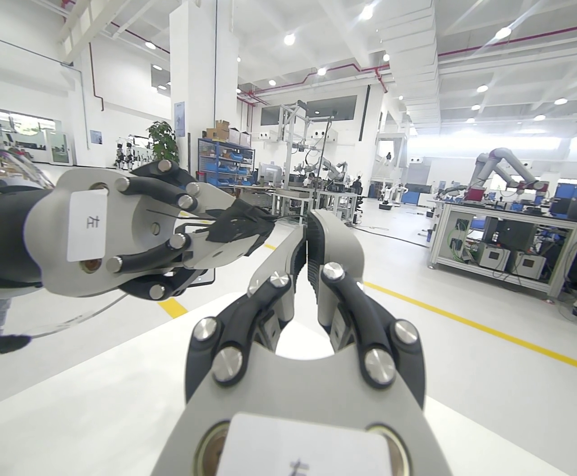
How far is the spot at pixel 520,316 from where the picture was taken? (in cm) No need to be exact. I'd say 189 centimetres.
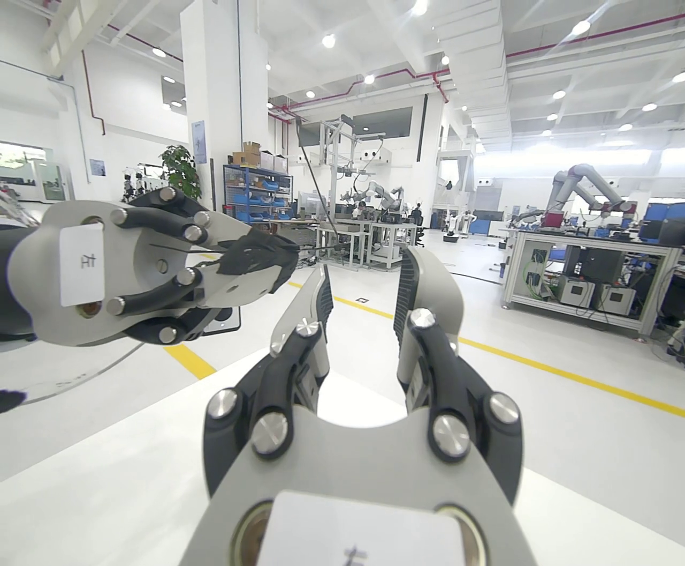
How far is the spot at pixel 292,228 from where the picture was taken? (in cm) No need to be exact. I'd say 447 centimetres.
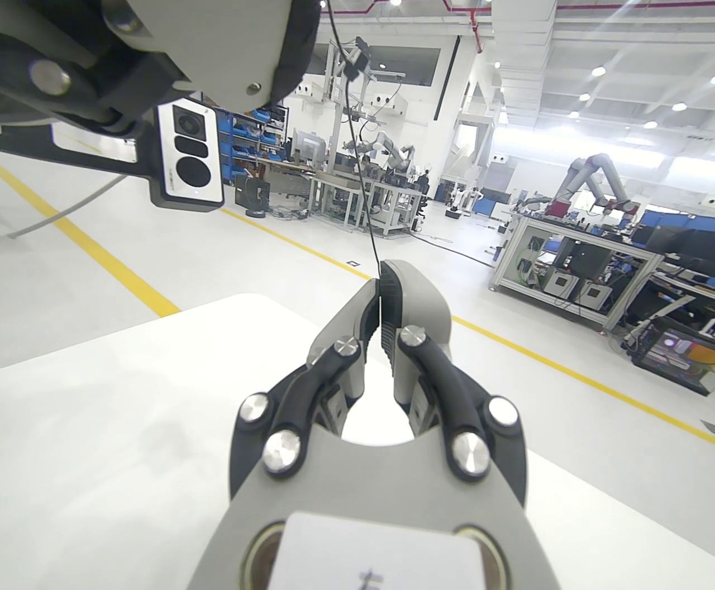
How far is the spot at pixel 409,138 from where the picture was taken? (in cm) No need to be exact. I'd say 636 centimetres.
